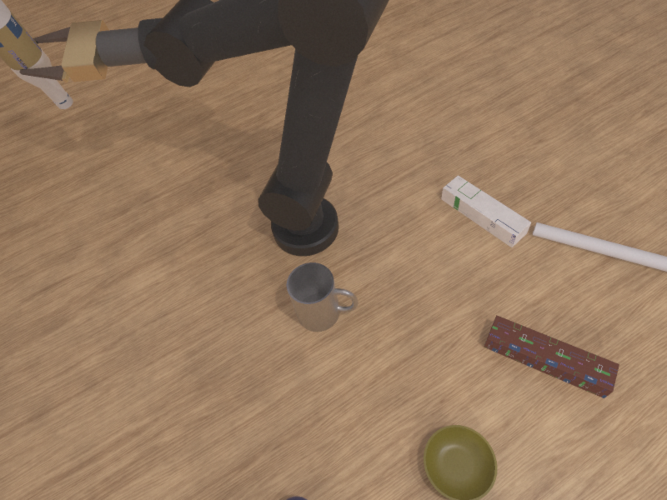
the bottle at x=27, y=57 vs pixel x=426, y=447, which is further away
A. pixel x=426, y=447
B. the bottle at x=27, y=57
B

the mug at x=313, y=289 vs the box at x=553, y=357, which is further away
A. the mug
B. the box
A

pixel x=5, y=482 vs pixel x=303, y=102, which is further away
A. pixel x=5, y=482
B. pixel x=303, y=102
A

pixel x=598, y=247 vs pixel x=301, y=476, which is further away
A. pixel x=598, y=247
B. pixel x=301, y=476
A

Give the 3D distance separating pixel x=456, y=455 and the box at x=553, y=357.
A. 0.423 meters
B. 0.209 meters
B

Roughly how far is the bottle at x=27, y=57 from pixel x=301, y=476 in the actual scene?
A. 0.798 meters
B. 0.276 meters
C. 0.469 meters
A

